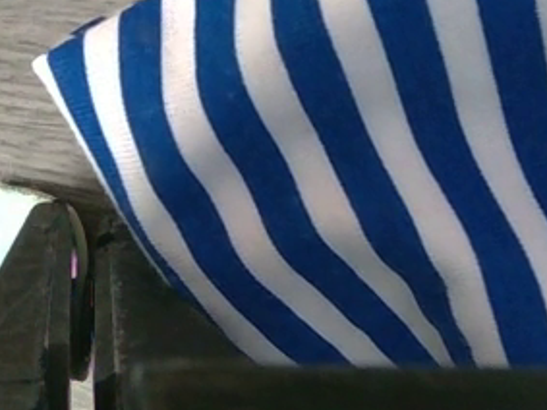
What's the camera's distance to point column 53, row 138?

About 5.7in.

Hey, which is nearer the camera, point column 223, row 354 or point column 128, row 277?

Point column 223, row 354, I think.

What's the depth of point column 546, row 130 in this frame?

Point column 546, row 130 sits about 3.6in away.

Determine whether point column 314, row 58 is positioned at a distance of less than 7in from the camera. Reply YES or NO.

YES.

